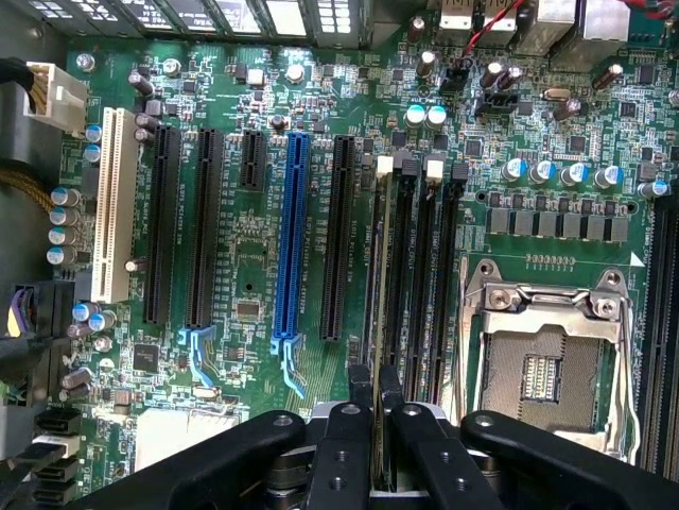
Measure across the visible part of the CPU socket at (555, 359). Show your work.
Actual size ≈ 7.7 cm
Endpoints: (456, 353), (630, 365)
Size in the image = √((630 - 456)² + (365 - 353)²) = 174 px
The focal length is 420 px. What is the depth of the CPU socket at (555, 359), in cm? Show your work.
Depth = focal length · actual size / size in the image = 420 · 7.7 / 174 = 18.6 cm
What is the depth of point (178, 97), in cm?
19.3
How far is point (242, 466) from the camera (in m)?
0.090
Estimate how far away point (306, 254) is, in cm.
19.1
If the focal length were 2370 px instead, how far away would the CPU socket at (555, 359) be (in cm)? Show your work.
Depth = focal length · actual size / size in the image = 2370 · 7.7 / 174 = 104.9 cm
